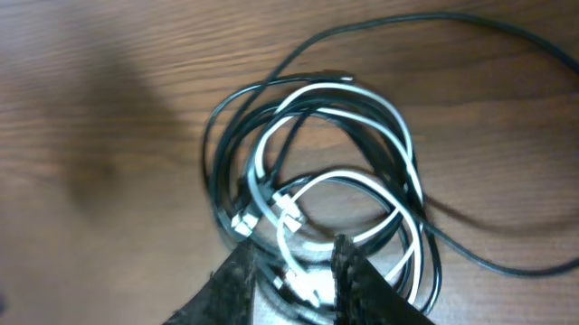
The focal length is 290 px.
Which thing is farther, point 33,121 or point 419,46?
point 33,121

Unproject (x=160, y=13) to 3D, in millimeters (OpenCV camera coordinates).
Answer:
(-118, -137, 271)

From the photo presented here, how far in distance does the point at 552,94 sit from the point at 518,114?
0.02 meters

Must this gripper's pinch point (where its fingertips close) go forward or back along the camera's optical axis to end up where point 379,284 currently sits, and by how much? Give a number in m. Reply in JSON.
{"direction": "back", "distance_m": 0.026}

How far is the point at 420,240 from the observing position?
0.19m

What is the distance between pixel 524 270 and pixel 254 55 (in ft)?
0.79

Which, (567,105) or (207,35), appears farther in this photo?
(207,35)

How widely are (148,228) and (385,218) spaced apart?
203 millimetres

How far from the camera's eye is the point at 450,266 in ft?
0.63

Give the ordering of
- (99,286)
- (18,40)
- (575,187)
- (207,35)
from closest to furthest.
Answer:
(575,187)
(207,35)
(99,286)
(18,40)

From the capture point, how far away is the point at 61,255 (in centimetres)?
29.1

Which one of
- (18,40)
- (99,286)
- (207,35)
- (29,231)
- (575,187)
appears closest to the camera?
(575,187)

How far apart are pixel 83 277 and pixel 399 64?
1.116ft

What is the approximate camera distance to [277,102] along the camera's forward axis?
22.8 centimetres

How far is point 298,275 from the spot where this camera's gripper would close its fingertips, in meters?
0.14

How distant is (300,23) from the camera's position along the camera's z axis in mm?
232

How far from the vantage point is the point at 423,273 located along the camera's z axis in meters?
0.20

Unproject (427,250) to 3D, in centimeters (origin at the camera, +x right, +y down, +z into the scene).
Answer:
(9.5, 6.1, 19.8)

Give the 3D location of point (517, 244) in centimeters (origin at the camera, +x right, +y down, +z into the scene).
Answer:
(14.5, 5.3, 18.3)

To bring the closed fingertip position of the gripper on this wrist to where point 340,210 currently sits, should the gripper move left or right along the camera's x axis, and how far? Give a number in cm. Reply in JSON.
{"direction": "right", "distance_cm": 4.0}

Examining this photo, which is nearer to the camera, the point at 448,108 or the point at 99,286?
the point at 448,108

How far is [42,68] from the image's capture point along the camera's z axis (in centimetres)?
31.3

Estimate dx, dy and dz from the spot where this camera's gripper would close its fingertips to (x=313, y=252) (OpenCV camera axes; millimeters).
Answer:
(20, 33, 125)

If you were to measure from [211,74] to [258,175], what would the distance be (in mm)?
99

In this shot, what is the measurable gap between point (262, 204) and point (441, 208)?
12.5 centimetres

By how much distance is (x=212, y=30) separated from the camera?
25.4cm

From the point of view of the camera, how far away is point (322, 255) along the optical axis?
0.22m
